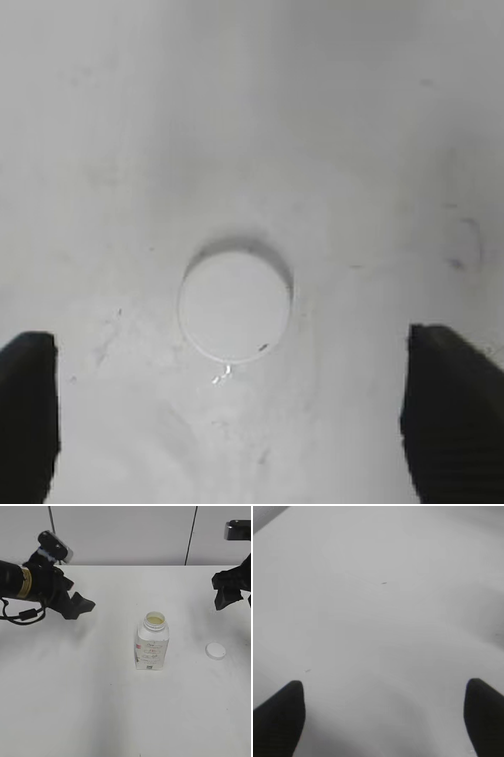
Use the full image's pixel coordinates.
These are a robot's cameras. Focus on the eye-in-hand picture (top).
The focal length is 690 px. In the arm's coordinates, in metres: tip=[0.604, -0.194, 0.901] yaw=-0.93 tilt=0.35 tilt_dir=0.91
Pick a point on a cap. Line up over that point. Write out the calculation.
Cap: pixel (234, 306)
Going straight down, the gripper lands at: (258, 278)
Error right in the image ~ -0.008 m
Error up in the image ~ -0.009 m
Image right, in the arm's axes = (cos(yaw), sin(yaw)) = (cos(-0.93), sin(-0.93)) = (0.598, -0.802)
Image up, in the arm's axes = (-sin(yaw), cos(yaw)) = (0.802, 0.598)
Move = error right * image right + error up * image up = -0.008 * (0.598, -0.802) + (-0.009) * (0.802, 0.598) = (-0.012, 0.001) m
Target = tip + move = (0.604, -0.194) + (-0.012, 0.001) = (0.592, -0.193) m
Length of the move = sqrt((-0.012)**2 + 0.001**2) = 0.012 m
Already lined up (within 0.02 m)? 0.012 < 0.02, so yes
